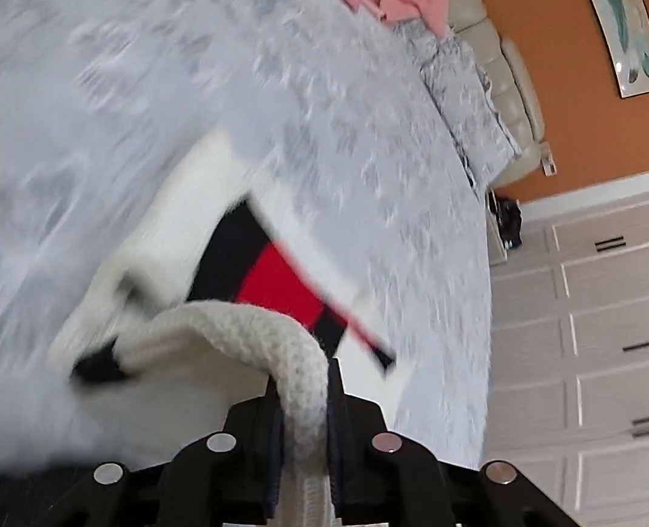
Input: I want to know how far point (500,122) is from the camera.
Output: about 163.5cm
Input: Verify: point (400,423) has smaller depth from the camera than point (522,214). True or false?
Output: true
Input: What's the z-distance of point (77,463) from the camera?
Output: about 20.4cm
